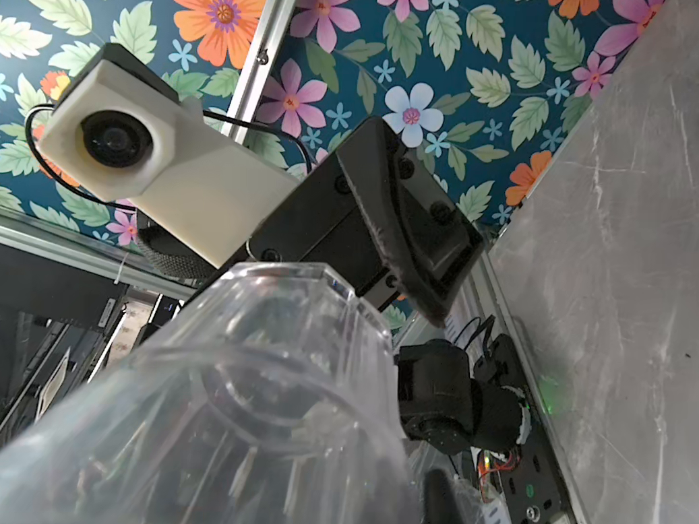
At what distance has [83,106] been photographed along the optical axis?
0.493 ft

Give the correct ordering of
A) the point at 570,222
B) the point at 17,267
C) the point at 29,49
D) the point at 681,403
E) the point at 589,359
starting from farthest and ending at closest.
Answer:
the point at 17,267
the point at 29,49
the point at 570,222
the point at 589,359
the point at 681,403

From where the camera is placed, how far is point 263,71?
1.862 feet

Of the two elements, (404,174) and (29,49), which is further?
(29,49)

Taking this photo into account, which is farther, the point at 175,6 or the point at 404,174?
the point at 175,6

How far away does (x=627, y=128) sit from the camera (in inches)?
18.06

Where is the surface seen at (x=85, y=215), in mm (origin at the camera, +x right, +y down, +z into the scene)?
(-385, -69, 728)

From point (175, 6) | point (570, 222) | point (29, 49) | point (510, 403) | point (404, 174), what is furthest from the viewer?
point (29, 49)

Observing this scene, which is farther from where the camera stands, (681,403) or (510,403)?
(510,403)

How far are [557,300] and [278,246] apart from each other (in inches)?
15.94

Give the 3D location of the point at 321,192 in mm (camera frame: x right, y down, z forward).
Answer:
(-9, -26, 178)

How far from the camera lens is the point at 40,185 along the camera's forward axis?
70.3 centimetres

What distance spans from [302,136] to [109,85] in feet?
1.707

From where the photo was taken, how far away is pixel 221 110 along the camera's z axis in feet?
2.062

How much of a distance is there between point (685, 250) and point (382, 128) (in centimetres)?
34.1

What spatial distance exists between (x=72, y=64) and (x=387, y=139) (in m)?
0.600

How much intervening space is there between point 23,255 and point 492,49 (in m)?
0.809

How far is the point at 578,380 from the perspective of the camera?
428mm

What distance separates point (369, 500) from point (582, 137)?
1.873 feet

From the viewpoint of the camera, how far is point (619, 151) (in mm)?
460

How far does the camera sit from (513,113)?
0.618 m

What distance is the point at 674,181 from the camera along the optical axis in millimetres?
386

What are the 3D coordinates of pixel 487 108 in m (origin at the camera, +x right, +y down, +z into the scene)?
(0.200, -0.206, 0.617)
